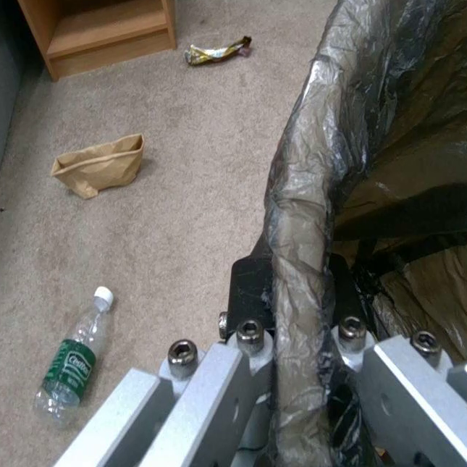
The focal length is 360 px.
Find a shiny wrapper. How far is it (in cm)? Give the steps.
Position in the image: (218, 51)
Edges: (185, 57), (248, 46)
Apparent span = sqrt((248 - 185)^2 + (57 - 46)^2) = 64 px
True span: about 17.8 cm
Depth = focal length * true span / apparent span = 360 * 17.8 / 64 = 100.1 cm
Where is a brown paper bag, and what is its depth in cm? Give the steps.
Position in the image: (99, 165)
Edges: (60, 180), (141, 157)
Apparent span = sqrt((141 - 60)^2 + (180 - 157)^2) = 84 px
True span: about 17.2 cm
Depth = focal length * true span / apparent span = 360 * 17.2 / 84 = 73.7 cm
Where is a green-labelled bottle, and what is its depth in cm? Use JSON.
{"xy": [72, 363], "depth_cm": 50.7}
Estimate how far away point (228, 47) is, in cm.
99.2
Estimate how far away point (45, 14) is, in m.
0.985
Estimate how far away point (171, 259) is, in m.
0.654
